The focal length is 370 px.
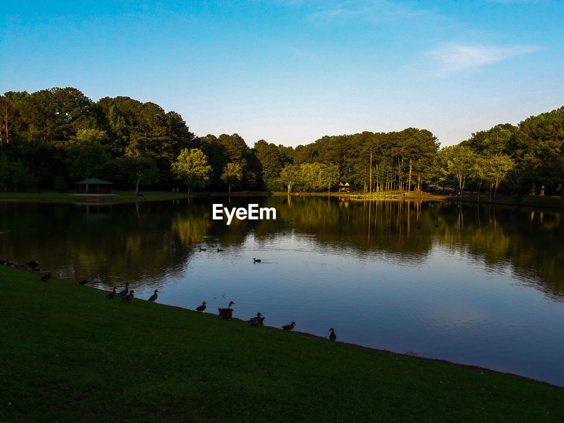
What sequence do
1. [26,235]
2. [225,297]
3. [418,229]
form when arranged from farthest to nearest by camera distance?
[418,229], [26,235], [225,297]

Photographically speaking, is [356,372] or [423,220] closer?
[356,372]

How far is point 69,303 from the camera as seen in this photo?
14062 mm

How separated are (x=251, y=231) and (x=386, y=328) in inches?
1229

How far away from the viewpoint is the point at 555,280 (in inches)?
1001

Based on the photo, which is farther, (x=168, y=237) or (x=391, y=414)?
(x=168, y=237)

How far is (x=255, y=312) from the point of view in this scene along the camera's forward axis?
61.3 ft

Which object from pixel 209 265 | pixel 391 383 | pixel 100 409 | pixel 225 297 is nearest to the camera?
pixel 100 409

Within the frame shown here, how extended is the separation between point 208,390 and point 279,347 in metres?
4.21

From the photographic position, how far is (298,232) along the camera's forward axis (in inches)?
1796

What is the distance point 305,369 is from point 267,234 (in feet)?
112

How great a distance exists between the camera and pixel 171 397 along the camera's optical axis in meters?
7.94

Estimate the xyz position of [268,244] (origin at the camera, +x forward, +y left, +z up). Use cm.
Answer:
(3797, 144, -341)

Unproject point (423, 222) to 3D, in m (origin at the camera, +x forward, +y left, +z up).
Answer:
(57.22, -22.08, -1.69)

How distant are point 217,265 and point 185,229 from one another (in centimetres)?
1850

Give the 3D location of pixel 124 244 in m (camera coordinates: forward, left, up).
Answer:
(34.62, 14.95, -3.11)

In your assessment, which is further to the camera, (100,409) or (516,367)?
(516,367)

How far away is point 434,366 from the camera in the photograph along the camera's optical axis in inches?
472

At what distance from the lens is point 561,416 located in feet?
29.8

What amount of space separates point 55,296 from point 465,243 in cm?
3867

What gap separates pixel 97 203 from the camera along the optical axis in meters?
77.8

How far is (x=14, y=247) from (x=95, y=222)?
59.2ft

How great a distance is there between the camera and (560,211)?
73.6 metres
